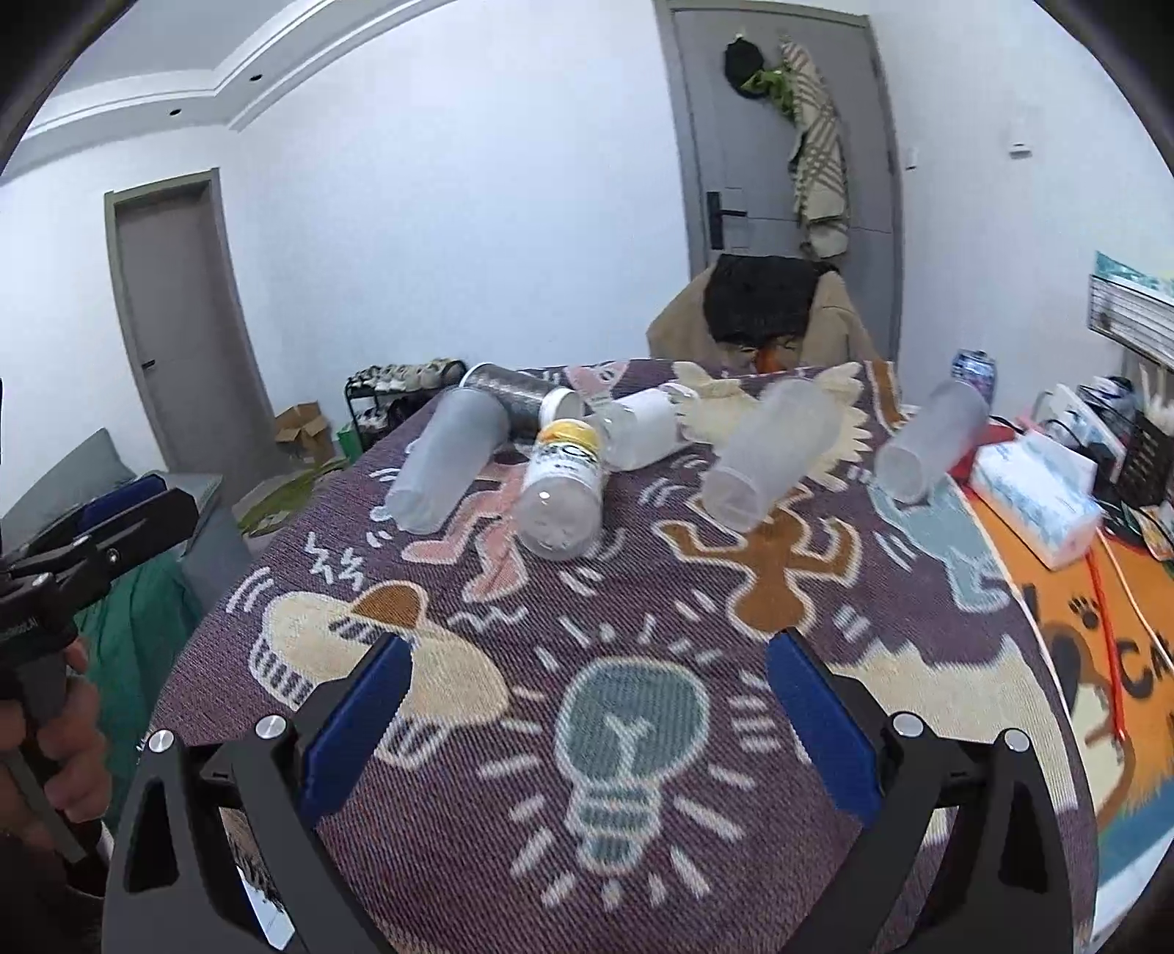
Against the plastic bottle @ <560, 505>, in depth from the camera, the patterned cloth @ <588, 770> is closer.
Vertical direction in the photo, the patterned cloth @ <588, 770> to the plastic bottle: up.
